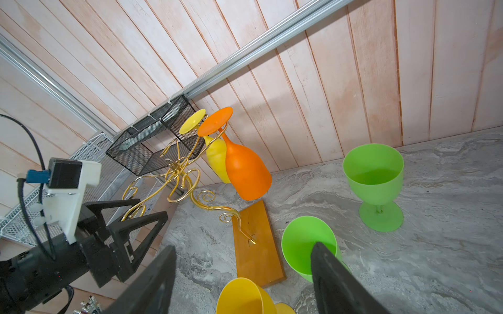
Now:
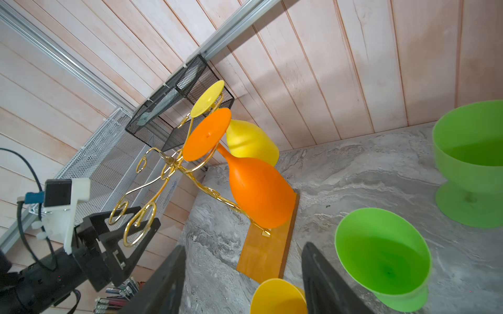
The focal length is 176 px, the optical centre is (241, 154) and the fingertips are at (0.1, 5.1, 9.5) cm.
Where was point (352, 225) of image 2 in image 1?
[294, 232]
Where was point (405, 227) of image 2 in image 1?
[326, 229]
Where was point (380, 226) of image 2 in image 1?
[313, 231]
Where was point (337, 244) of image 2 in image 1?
[284, 249]
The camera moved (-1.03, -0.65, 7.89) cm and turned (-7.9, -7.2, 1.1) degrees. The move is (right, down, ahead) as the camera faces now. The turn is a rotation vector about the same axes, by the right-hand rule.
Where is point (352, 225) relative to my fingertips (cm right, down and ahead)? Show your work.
Match in image 1: (294, 232)
Lens distortion: small
Corrected for the turn = (294, 232) rotated by (7.9, 7.2, -1.1) degrees = (317, 206)
Parallax in x = 317 - 352 = -35 px
Pixels from centre = 317 - 241 = 76 px
Depth = (focal length * move right - pixels from centre * move ahead) / parallax = (176 * (-1.03) - 76 * 7.89) / (-35) = (-181.28 - 599.64) / (-35) = -780.92 / (-35) = 22.3 cm
Right of the camera ≈ 14.1 cm
Down from the camera ≈ 8.4 cm
Offset = (right, down, depth) - fingertips = (14.1, 8.4, 22.3) - (0.1, 5.1, 9.5) = (14.0, 3.3, 12.8) cm
If I closed now, would that point be between the fingertips? no
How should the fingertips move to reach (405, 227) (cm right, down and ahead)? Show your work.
Match in image 1: (326, 229)
Lens distortion: small
Corrected for the turn = (326, 229) rotated by (7.9, 7.2, -1.1) degrees = (351, 204)
Parallax in x = 351 - 405 = -54 px
Pixels from centre = 351 - 241 = 110 px
Depth = (focal length * move right - pixels from centre * move ahead) / parallax = (176 * (-1.03) - 110 * 7.89) / (-54) = (-181.28 - 867.9) / (-54) = -1049.18 / (-54) = 19.4 cm
Right of the camera ≈ 18.2 cm
Down from the camera ≈ 7.5 cm
Offset = (right, down, depth) - fingertips = (18.2, 7.5, 19.4) - (0.1, 5.1, 9.5) = (18.1, 2.4, 9.9) cm
If I closed now, would that point be between the fingertips? no
